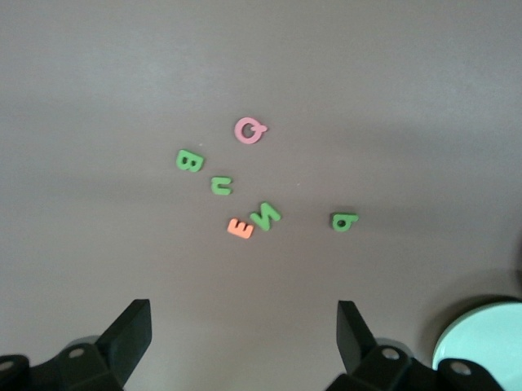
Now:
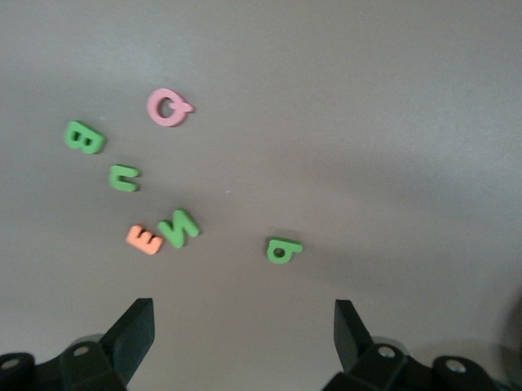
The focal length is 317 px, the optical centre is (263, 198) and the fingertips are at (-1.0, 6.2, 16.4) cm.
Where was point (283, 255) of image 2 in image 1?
[344, 225]
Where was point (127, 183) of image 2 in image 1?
[224, 189]
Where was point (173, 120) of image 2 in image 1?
[254, 138]
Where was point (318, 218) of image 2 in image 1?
[367, 194]
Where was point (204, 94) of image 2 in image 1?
[274, 117]
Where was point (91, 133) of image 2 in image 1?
[195, 157]
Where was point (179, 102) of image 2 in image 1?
[258, 125]
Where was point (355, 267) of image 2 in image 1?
[399, 226]
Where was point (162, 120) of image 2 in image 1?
[247, 140]
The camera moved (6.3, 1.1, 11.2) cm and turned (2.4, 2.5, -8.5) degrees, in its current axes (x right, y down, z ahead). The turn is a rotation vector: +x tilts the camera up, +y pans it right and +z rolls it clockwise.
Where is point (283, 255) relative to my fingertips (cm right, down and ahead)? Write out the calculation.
In image 1: (344, 225)
Lens distortion: small
Without the rotation = (344, 225) rotated by (-2.4, -2.5, 8.5) degrees = (324, 249)
Parallax in x = 324 − 283 = 41 px
Pixels from centre = 324 − 263 = 61 px
Depth = (focal length × move right − pixels from centre × move ahead) ÷ parallax = (317 × 6.3 − 61 × 11.2) ÷ 41 = (1997.1 − 683.2) ÷ 41 = 1313.9 ÷ 41 = 32.0 cm
Right of the camera = (x − centre x) × depth ÷ focal length = (283 − 263) × 32.0 ÷ 317 = 2.0 cm
Down from the camera = (y − centre y) × depth ÷ focal length = (255 − 198) × 32.0 ÷ 317 = 5.8 cm
From the fingertips = (right, down, depth) − fingertips = (2.0, 5.8, 32.0) − (-1.0, 6.2, 16.4) = (3.0, -0.4, 15.6) cm
Between the fingers? no
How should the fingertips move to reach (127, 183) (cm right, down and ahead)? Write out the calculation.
In image 1: (224, 189)
Lens distortion: small
Without the rotation = (224, 189) rotated by (-2.4, -2.5, 8.5) degrees = (211, 195)
Parallax in x = 211 − 127 = 84 px
Pixels from centre = 211 − 263 = -52 px
Depth = (focal length × move right − pixels from centre × move ahead) ÷ parallax = (317 × 6.3 − (-52) × 11.2) ÷ 84 = (1997.1 − (-582.4)) ÷ 84 = 2579.5 ÷ 84 = 30.7 cm
Right of the camera = (x − centre x) × depth ÷ focal length = (127 − 263) × 30.7 ÷ 317 = -13.2 cm
Down from the camera = (y − centre y) × depth ÷ focal length = (183 − 198) × 30.7 ÷ 317 = -1.5 cm
From the fingertips = (right, down, depth) − fingertips = (-13.2, -1.5, 30.7) − (-1.0, 6.2, 16.4) = (-12.2, -7.7, 14.3) cm
Between the fingers? no
